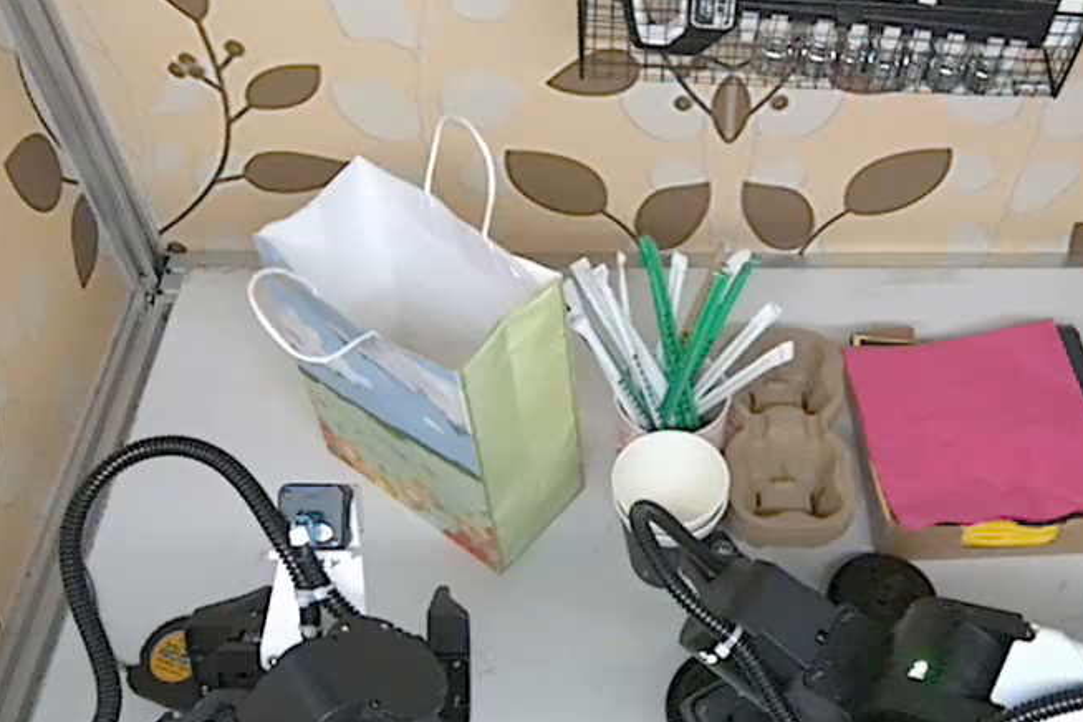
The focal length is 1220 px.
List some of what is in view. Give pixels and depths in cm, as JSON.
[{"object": "brown pulp cup carrier", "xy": [790, 457], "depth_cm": 101.6}, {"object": "magenta paper napkin stack", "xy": [997, 424], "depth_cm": 104.8}, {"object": "brown cardboard napkin box", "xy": [1080, 530], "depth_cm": 99.3}, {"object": "green white paper gift bag", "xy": [444, 361], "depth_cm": 81.7}, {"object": "white wrapped straw", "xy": [596, 300], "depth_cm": 95.4}, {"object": "green wrapped straw", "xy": [679, 361], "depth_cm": 98.2}]
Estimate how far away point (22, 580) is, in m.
1.06
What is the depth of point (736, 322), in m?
0.97
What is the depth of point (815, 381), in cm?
107.5
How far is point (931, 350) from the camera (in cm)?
109.6
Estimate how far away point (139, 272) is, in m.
1.25
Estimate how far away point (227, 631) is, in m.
0.61
